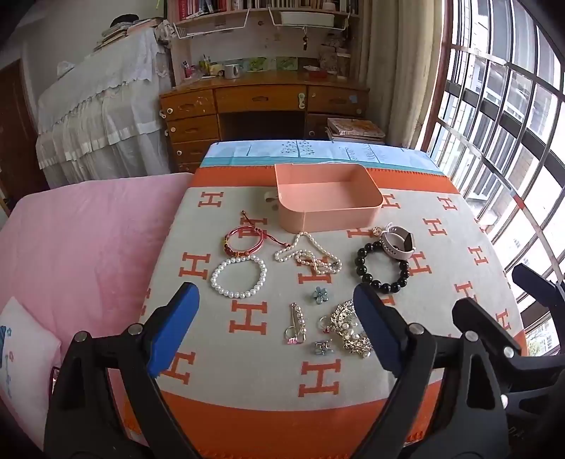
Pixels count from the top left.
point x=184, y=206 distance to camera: 40 centimetres
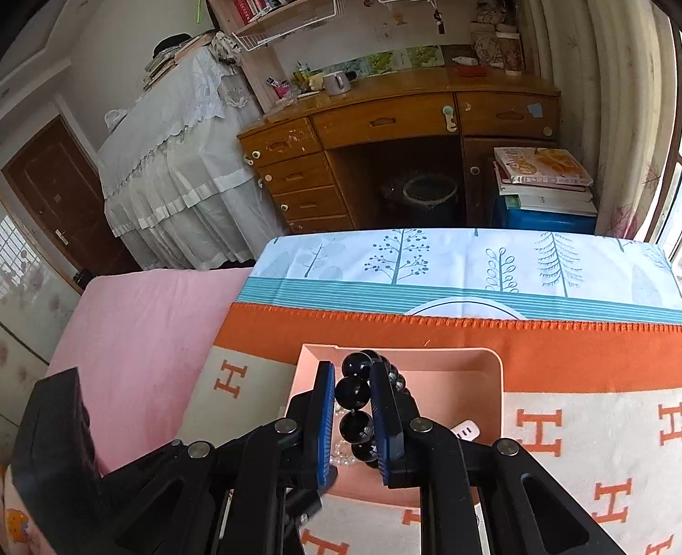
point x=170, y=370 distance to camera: 56 centimetres
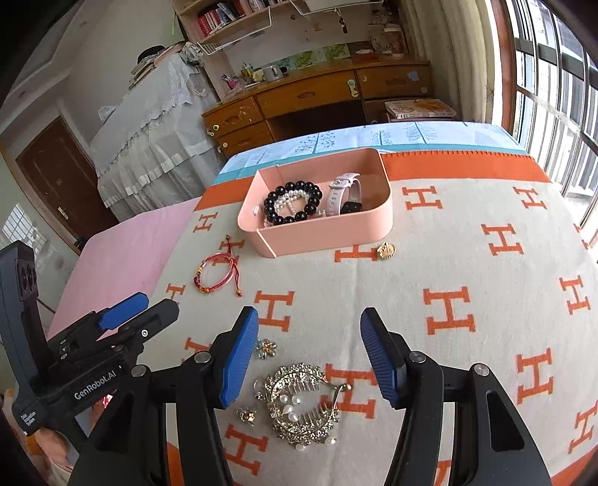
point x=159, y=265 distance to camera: 59 centimetres
